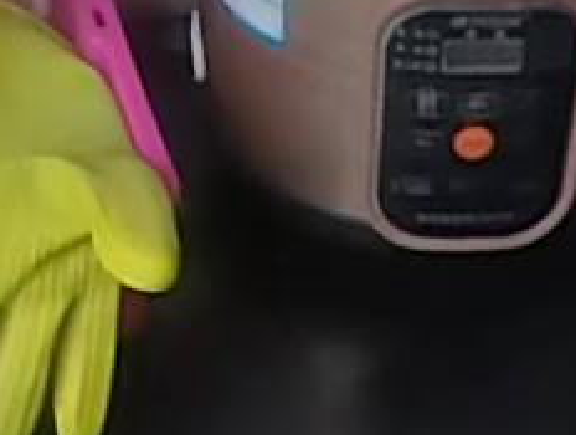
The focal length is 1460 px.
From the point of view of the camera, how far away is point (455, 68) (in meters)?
0.568

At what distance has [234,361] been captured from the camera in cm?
67.2

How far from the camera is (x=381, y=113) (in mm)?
582

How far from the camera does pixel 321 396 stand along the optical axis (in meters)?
0.655

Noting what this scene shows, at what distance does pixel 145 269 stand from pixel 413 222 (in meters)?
0.146

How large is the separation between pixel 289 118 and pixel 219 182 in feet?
0.217

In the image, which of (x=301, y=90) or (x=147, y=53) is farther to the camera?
(x=147, y=53)

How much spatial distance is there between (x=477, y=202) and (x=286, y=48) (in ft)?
0.331

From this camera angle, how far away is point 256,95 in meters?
0.646

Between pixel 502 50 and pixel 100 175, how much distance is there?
0.160m

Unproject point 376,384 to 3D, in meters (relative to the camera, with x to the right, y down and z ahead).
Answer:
(0.040, 0.075, 0.659)

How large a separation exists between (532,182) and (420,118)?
0.057m

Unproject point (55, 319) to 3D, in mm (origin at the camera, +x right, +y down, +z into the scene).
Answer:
(-90, 40, 562)

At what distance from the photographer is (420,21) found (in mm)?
552

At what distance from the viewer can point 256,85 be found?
0.643m

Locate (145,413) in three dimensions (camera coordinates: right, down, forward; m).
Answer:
(-0.064, 0.087, 0.645)

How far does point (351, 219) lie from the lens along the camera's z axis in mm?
643

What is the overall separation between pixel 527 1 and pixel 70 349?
0.219m

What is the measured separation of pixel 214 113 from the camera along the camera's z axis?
0.683m
